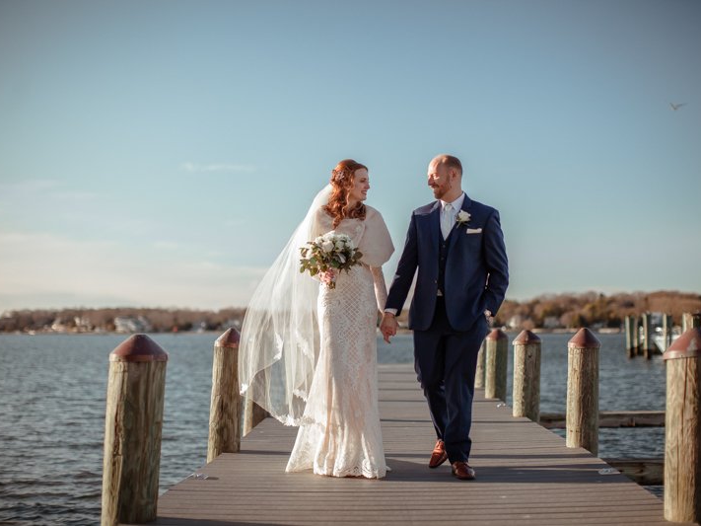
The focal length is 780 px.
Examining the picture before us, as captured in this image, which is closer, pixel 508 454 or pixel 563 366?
pixel 508 454

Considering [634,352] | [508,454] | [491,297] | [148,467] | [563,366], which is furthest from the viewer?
[634,352]

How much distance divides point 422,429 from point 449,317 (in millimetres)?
3521

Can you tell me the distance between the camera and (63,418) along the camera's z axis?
25.4 meters

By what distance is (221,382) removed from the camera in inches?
280

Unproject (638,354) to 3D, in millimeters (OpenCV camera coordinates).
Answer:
(26250, 8363, 70150)

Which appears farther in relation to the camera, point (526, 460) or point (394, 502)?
point (526, 460)

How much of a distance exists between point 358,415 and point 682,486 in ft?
8.09

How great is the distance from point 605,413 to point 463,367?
6.97m

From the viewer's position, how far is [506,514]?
4902mm

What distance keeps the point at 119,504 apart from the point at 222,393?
263cm

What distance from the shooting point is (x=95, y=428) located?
2283 cm

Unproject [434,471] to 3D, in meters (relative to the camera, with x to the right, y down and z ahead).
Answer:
(0.69, 1.70, 6.32)

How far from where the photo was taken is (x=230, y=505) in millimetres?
5104

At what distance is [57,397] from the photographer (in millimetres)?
33805

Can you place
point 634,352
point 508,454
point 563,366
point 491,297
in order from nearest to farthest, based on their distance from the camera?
point 491,297, point 508,454, point 563,366, point 634,352

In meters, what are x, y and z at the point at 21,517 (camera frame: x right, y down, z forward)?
(-5.06, 3.91, 12.02)

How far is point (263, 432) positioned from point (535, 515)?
4.37 meters

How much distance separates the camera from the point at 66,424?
2386 centimetres

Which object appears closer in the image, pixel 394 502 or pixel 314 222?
pixel 394 502

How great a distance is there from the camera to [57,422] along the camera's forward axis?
24338 mm

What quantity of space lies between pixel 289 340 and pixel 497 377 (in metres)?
6.38

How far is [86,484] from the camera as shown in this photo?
14725mm
